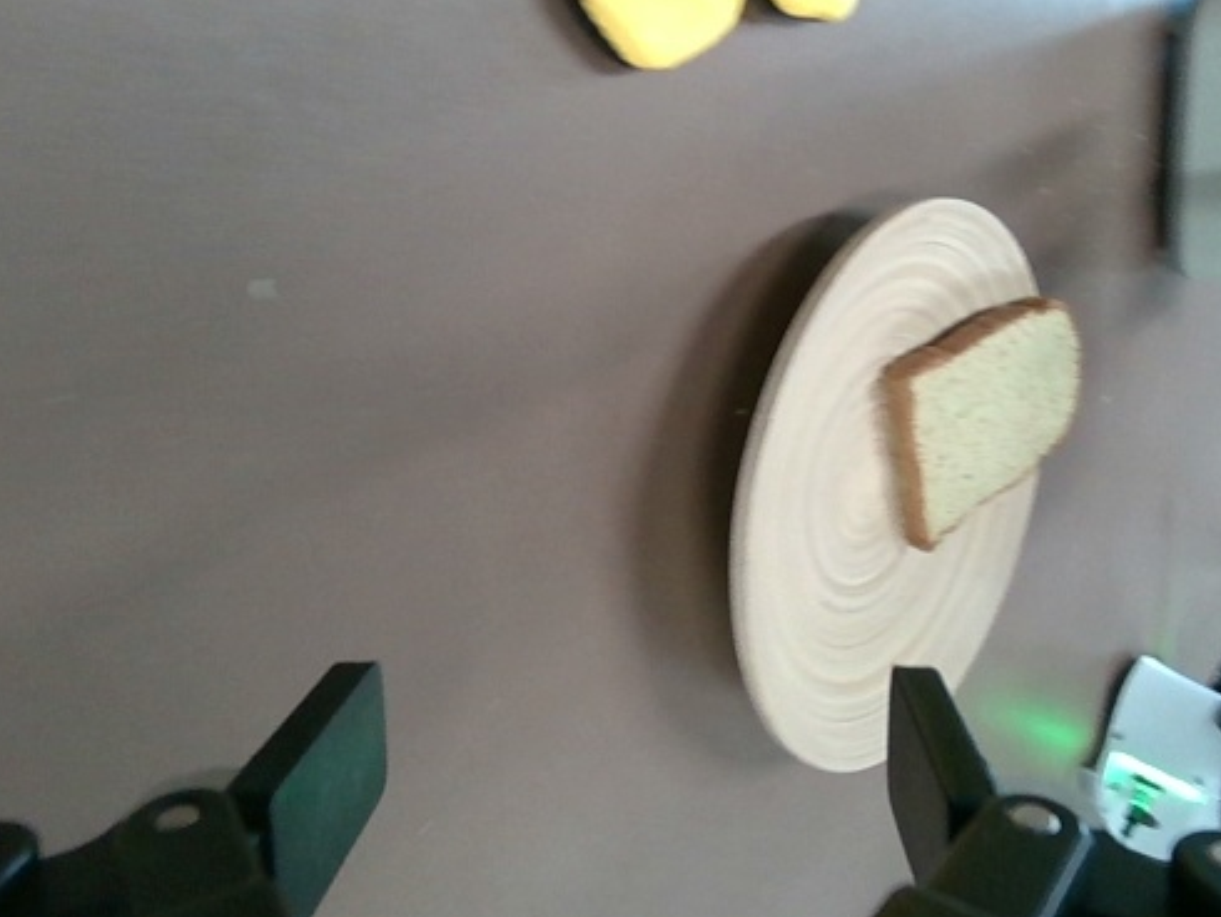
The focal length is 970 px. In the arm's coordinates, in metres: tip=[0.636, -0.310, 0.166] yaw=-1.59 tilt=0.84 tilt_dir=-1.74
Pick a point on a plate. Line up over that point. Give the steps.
Plate: at (840, 604)
Where the gripper would land: (218, 511)
Error right in the image ~ 0.299 m
Error up in the image ~ -0.130 m
Image right, in the arm's axes = (cos(yaw), sin(yaw)) = (cos(-1.59), sin(-1.59)) = (-0.019, -1.000)
Image up, in the arm's axes = (-sin(yaw), cos(yaw)) = (1.000, -0.019)
Move = error right * image right + error up * image up = 0.299 * (-0.019, -1.000) + (-0.130) * (1.000, -0.019) = (-0.136, -0.297) m
Target = tip + move = (0.636, -0.310) + (-0.136, -0.297) = (0.500, -0.607) m
Length of the move = sqrt((-0.136)**2 + (-0.297)**2) = 0.327 m
Lined up before moving (within 0.02 m)? 0.327 >= 0.02, so no
